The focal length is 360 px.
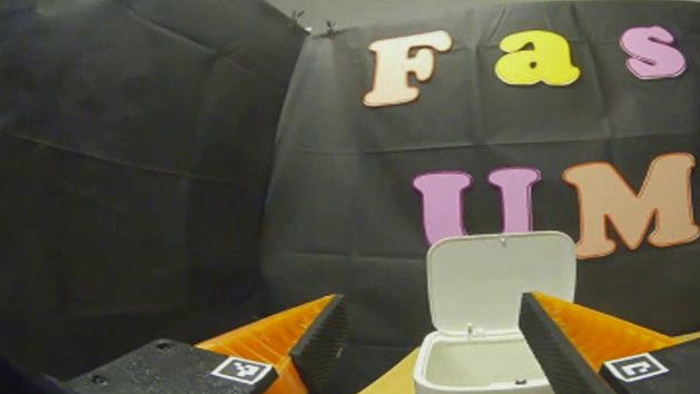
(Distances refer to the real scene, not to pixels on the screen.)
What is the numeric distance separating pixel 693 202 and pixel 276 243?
44.66 inches

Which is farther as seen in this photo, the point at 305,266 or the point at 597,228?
the point at 305,266

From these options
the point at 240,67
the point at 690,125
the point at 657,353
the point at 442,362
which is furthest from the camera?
the point at 240,67

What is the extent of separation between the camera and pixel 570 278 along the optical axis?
0.376 meters

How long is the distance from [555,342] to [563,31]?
1044 mm

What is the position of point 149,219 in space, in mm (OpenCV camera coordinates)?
(-457, 72, 700)

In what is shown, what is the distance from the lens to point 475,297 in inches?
16.36

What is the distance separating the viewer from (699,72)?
522mm

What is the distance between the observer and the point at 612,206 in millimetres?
642

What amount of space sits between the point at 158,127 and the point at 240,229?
38.3cm

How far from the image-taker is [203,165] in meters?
0.832

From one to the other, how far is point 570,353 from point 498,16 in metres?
1.131

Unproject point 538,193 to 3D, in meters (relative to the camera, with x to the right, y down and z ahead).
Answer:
(0.433, -0.002, 0.731)

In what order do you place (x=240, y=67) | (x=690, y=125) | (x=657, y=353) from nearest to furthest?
(x=657, y=353) < (x=690, y=125) < (x=240, y=67)

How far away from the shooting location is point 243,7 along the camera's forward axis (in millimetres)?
883

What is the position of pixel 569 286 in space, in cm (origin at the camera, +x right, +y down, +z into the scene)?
(27.1, 14.2, 37.5)

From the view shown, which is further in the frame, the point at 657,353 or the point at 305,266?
the point at 305,266

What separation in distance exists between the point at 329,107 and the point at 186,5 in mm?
553

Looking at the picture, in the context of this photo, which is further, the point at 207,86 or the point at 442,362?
the point at 207,86

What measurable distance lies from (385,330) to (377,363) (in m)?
0.122

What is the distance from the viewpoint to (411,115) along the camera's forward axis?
91.4cm

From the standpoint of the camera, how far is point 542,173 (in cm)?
72.9

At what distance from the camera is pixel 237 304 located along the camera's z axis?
2.983ft
